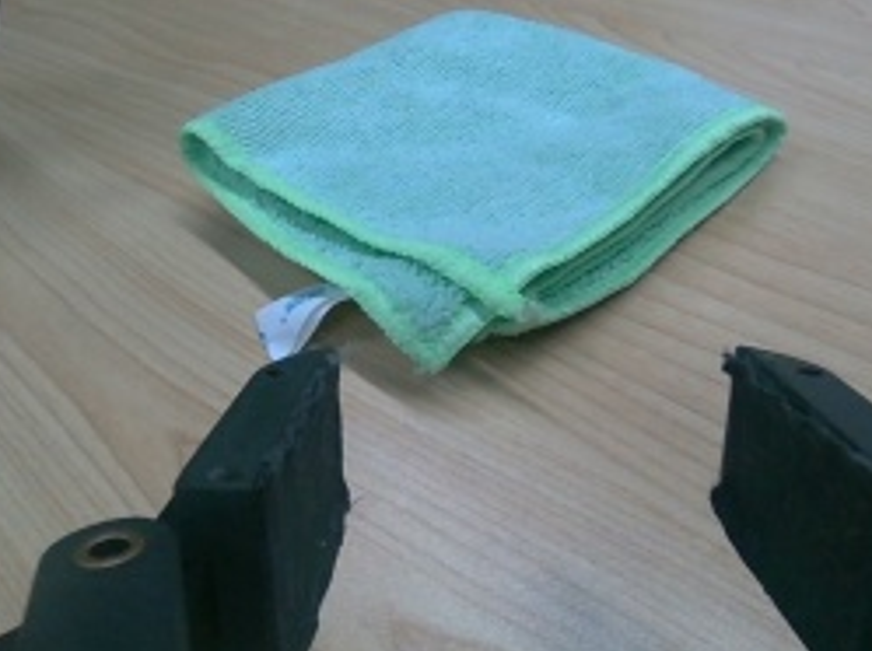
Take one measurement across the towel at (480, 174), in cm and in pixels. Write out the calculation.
Real span ≈ 13.2 cm
Edge pixels: (285, 255), (706, 81)
Span in the image = √((706 - 285)² + (255 - 81)²) = 456 px
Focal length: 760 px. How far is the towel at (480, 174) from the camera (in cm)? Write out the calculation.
Depth = focal length · real span / span in the image = 760 · 13.2 / 456 = 22.0 cm
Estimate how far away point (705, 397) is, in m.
0.167
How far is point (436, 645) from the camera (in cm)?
13.5
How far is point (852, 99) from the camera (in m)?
0.244
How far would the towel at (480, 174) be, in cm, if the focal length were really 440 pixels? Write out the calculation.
Depth = focal length · real span / span in the image = 440 · 13.2 / 456 = 12.7 cm
